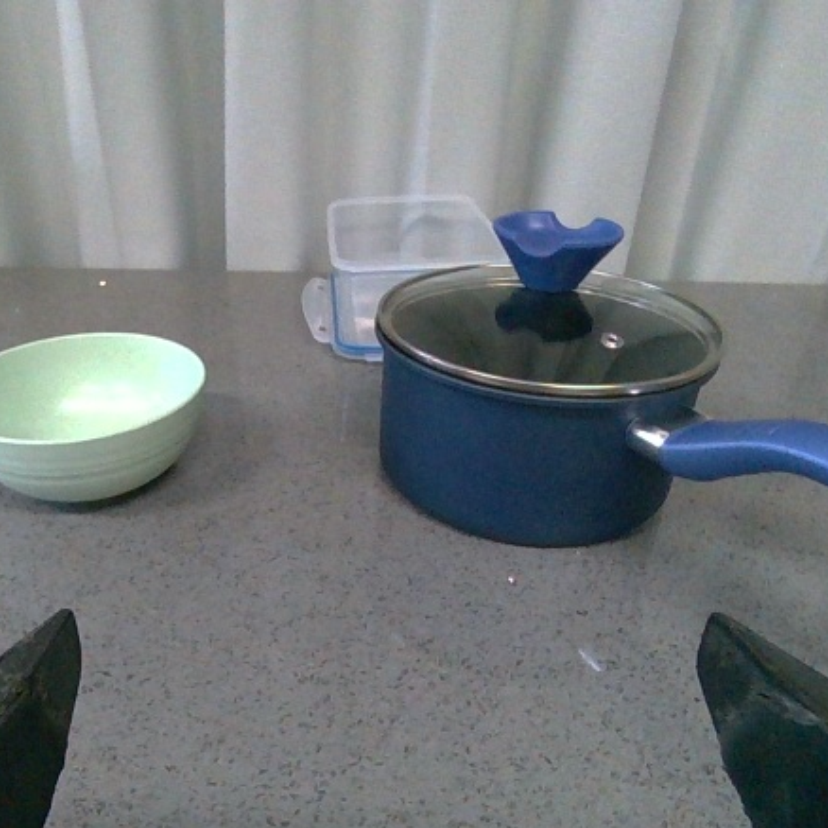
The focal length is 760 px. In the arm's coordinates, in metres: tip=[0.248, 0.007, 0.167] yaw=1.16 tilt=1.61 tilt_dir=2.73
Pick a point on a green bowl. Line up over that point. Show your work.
Green bowl: at (78, 416)
Spot straight below the gripper: below the picture
Gap right in the picture ≈ -0.153 m
Gap up in the picture ≈ 0.331 m
Picture right, in the arm's axes = (cos(yaw), sin(yaw)) = (cos(1.16), sin(1.16)) = (0.399, 0.917)
Picture up, in the arm's axes = (-sin(yaw), cos(yaw)) = (-0.917, 0.399)
Move = gap right · picture right + gap up · picture up = -0.153 · (0.399, 0.917) + 0.331 · (-0.917, 0.399) = (-0.365, -0.008) m
Target = tip + move = (0.248, 0.007) + (-0.365, -0.008) = (-0.117, -0.001) m
Length of the move = √((-0.365)² + (-0.008)²) = 0.365 m
Lined up before moving (within 0.02 m)? 0.365 ≥ 0.02, so no
